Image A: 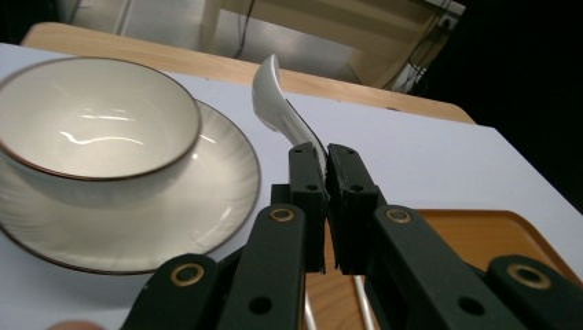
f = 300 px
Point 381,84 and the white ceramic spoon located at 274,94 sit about 1918 mm from each other.
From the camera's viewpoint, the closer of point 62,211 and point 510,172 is point 62,211.
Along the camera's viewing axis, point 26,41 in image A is 339 mm out.
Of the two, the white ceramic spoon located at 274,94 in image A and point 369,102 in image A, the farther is point 369,102 in image A.
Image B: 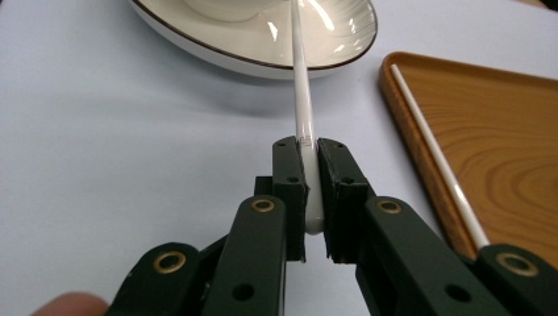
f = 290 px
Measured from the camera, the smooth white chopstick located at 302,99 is 123 mm away.
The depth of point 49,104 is 130 mm.
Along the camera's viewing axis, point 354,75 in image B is 216 mm out.
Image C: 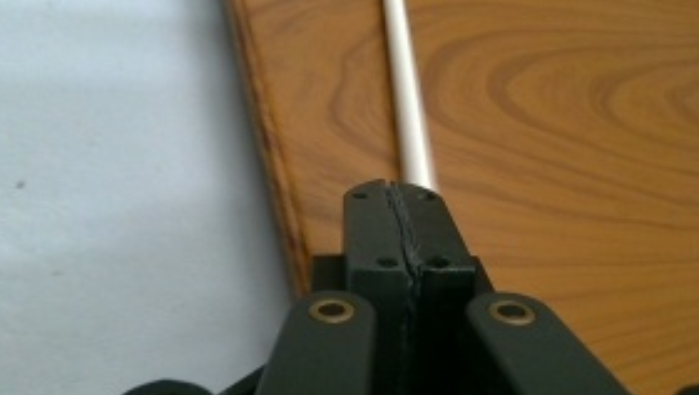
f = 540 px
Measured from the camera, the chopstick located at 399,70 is 147 mm away.
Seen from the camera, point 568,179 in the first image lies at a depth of 926 mm.
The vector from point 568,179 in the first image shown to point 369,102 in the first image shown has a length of 839 mm.
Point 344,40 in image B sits 212 mm from the camera.
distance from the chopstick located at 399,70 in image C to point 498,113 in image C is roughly 35 mm
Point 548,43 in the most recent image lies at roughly 189 mm from the camera.
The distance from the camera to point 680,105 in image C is 213 mm.
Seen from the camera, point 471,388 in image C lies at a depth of 75 mm.
